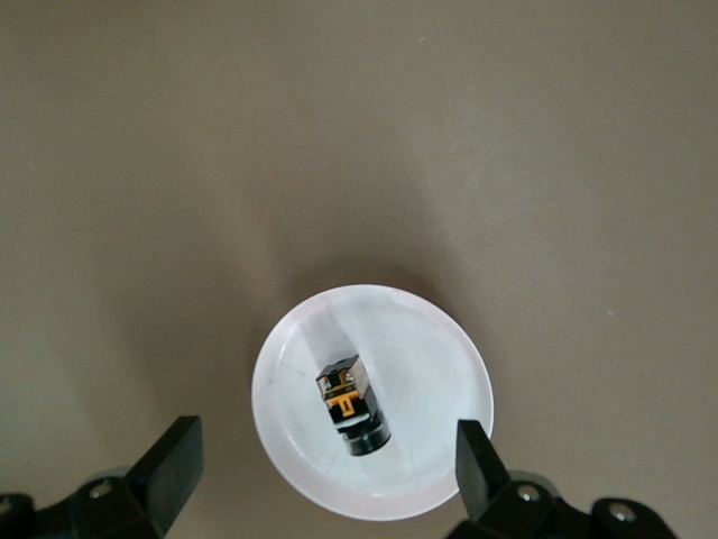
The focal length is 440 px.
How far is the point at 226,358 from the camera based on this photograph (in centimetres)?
35.6

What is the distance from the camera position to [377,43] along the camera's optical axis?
12.35 inches

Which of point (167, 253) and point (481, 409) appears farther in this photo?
point (167, 253)

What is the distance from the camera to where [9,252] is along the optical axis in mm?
377

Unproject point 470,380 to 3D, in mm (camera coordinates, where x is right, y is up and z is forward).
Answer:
(80, -80, 318)

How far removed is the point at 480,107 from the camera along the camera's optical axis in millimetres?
307

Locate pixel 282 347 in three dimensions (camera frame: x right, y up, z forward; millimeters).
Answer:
(-62, -60, 340)

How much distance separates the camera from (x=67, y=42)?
350mm

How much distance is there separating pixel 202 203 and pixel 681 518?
1.410ft

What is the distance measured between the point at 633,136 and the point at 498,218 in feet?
0.341

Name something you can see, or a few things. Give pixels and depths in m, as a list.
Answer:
- orange switch (356, 408): 0.306 m
- pale plate (421, 338): 0.323 m

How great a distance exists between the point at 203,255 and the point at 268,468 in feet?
0.606

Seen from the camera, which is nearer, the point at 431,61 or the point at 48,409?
the point at 431,61

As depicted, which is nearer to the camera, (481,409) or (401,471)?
(481,409)

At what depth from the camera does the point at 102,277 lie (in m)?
0.366

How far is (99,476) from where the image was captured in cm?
38.4

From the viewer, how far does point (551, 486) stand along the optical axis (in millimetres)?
325

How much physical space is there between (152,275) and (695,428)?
0.428 meters
